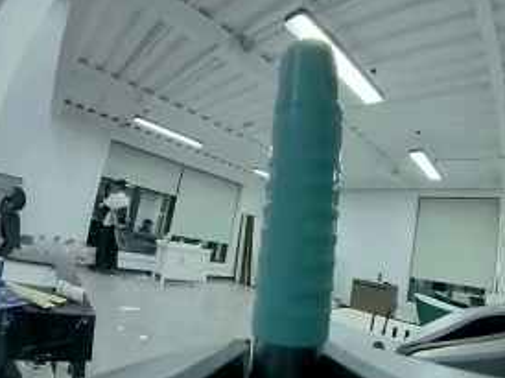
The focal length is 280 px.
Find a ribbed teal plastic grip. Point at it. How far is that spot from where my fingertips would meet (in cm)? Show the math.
Where the fingertips would meet: pixel (296, 334), depth ≈ 11.0 cm
Ribbed teal plastic grip: pixel (295, 281), depth ≈ 8.0 cm
Forward = object depth − fingertip depth = 8.0 − 11.0 = -3.0 cm
Right of the fingertips ≈ -0.3 cm
Down from the fingertips ≈ -3.1 cm
Straight-line distance = √(forward² + right² + down²) = √((-3.0)² + (-0.3)² + (-3.1)²) = 4.3 cm
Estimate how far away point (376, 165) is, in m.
4.220
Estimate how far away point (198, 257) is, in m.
5.058
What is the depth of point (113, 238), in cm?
462.2
